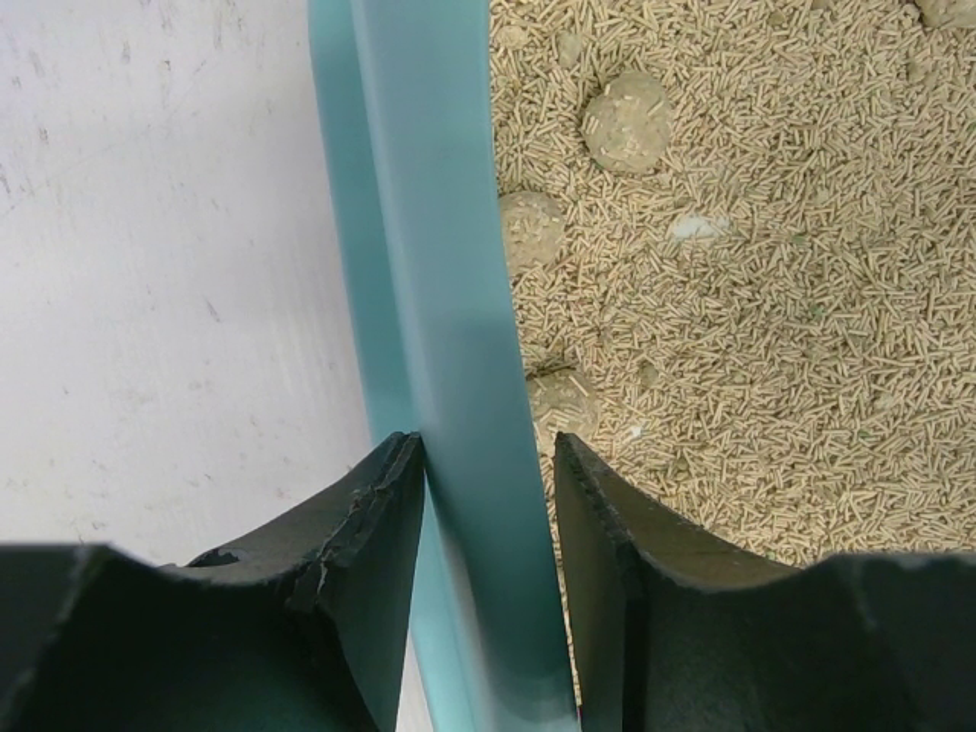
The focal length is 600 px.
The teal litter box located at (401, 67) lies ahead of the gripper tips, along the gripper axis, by 1 centimetre.
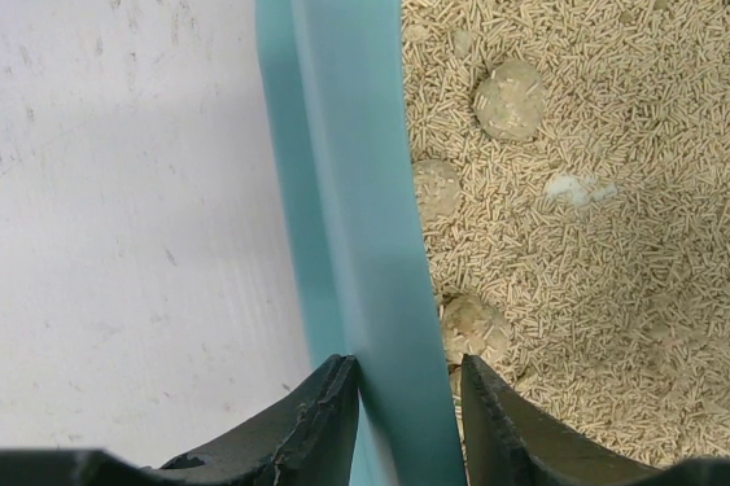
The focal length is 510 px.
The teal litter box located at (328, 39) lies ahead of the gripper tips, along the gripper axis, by 2 centimetres.
